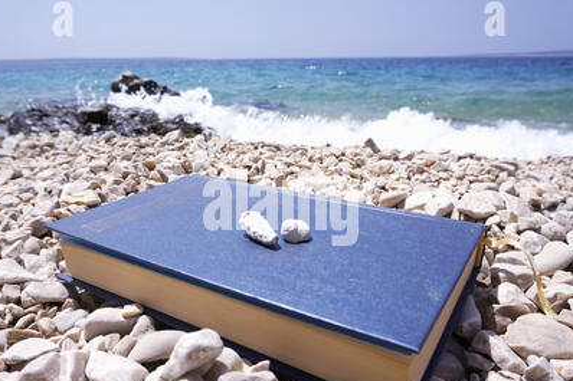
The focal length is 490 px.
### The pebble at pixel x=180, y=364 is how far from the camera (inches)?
8 inches

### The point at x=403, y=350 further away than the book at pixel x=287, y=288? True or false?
false

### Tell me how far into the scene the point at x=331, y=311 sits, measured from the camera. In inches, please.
8 inches

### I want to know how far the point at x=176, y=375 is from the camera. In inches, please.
8 inches

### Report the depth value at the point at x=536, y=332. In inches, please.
10 inches

